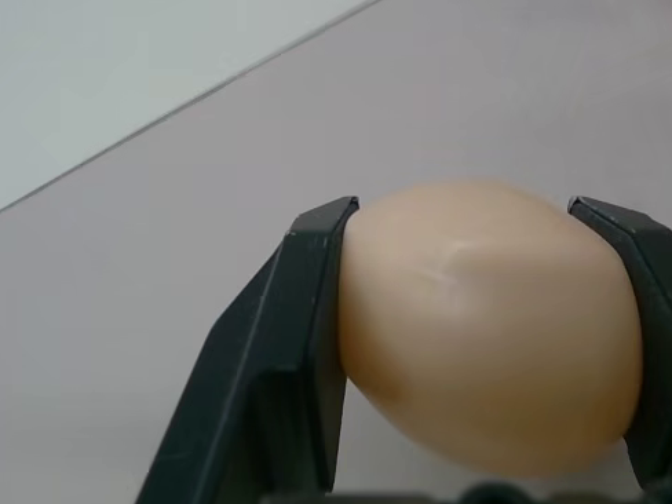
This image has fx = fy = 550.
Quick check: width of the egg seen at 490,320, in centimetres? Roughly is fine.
The egg seen at 490,320: about 4 centimetres.

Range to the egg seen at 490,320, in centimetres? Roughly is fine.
Approximately 7 centimetres.

